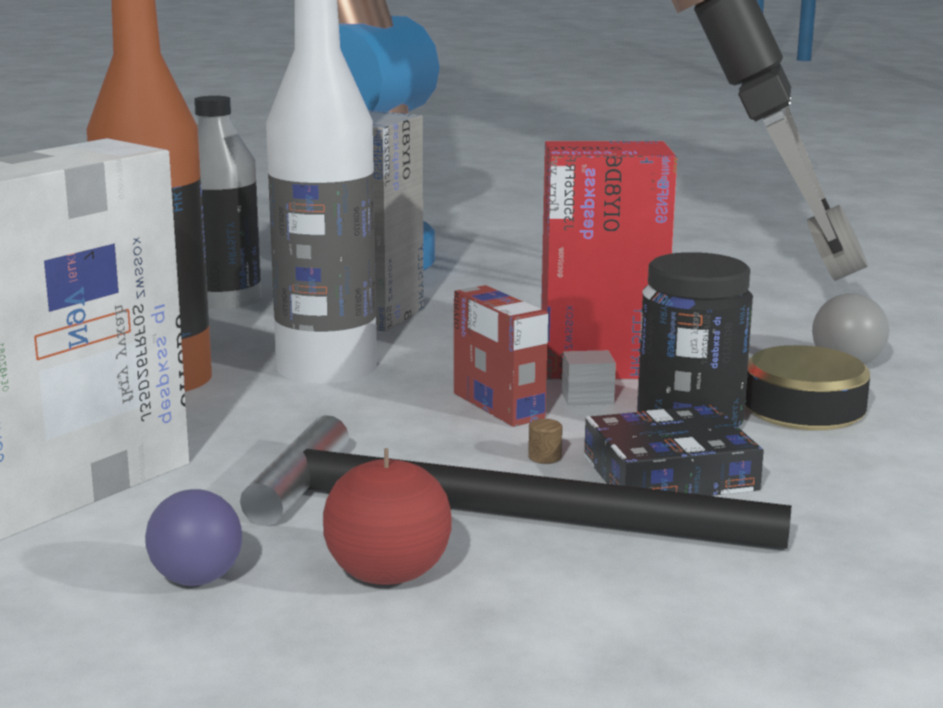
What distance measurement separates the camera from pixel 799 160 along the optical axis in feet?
3.47

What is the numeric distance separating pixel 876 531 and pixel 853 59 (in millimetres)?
2126

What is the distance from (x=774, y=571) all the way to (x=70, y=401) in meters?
0.41

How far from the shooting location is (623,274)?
1.02m

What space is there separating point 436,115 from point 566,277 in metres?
1.15

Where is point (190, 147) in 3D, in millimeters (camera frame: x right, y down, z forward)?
(-195, -143, 977)

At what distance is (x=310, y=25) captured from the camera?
97.6cm

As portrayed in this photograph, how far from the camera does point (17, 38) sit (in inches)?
118.24

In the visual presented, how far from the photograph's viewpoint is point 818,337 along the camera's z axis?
1064 mm

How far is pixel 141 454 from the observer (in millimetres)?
865

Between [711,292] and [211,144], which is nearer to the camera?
[711,292]

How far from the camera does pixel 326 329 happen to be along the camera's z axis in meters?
1.02

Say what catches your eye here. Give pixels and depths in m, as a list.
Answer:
- box (674, 451): 0.851 m

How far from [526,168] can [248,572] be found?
1.08 metres

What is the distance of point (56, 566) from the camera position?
0.77 m

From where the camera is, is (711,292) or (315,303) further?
(315,303)

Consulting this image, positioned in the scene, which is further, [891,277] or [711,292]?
[891,277]

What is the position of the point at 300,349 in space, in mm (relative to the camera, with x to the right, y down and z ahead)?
(-125, -3, 1033)
